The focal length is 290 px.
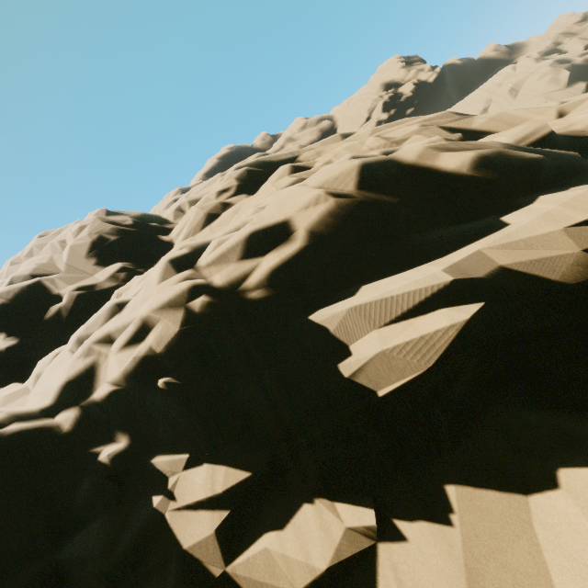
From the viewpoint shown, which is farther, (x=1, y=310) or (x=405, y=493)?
(x=1, y=310)

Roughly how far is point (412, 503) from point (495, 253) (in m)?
3.73

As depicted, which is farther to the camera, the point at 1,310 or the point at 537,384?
the point at 1,310

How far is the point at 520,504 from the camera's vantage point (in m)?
3.48

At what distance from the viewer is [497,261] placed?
4289 mm

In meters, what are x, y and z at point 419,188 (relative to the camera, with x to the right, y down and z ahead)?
(2.46, -2.07, 5.78)

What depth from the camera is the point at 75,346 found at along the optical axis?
273 inches

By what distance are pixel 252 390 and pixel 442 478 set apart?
3275 millimetres

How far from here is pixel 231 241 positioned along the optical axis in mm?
6098

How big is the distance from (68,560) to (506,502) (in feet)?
22.7

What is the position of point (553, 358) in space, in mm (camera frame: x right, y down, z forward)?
(3683, 919, 4172)

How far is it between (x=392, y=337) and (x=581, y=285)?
254 centimetres

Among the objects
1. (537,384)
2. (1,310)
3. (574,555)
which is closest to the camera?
(574,555)

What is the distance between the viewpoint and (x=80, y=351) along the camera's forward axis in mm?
6430

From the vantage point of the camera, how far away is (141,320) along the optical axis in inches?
227

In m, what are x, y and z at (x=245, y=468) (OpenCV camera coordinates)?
(-0.77, 2.78, 4.70)

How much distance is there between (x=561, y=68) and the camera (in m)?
43.7

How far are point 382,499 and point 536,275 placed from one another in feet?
12.3

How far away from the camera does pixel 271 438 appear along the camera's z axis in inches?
201

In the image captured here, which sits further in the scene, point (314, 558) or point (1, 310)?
point (1, 310)

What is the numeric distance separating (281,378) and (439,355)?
2613 millimetres

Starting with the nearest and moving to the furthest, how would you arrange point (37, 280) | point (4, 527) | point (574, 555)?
point (574, 555) → point (4, 527) → point (37, 280)

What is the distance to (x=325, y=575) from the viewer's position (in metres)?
3.62
